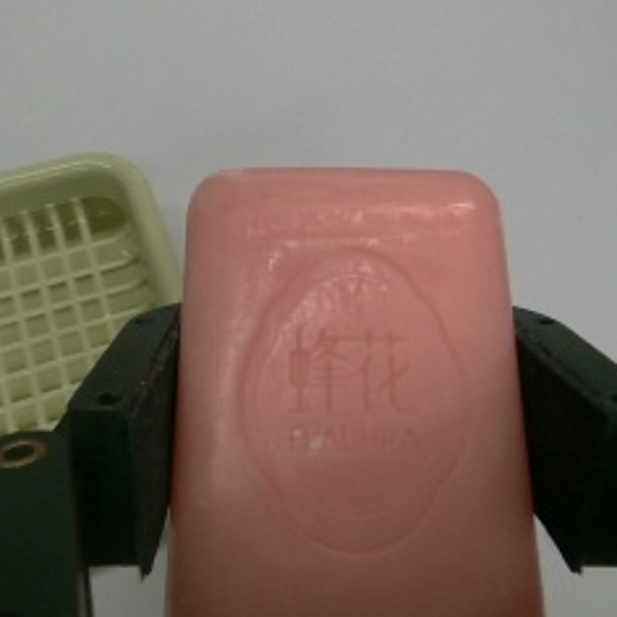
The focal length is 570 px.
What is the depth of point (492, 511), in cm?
7.6
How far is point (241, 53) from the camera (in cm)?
26.3
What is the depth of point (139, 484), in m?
0.070
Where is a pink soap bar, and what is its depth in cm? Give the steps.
Pixel: (351, 511)
Edge pixels: (179, 398), (518, 398)
Size in pixels = 518 - 179 = 339 px
Physical size: about 4.8 cm
Depth = focal length * physical size / size in pixels = 570 * 4.8 / 339 = 8.1 cm
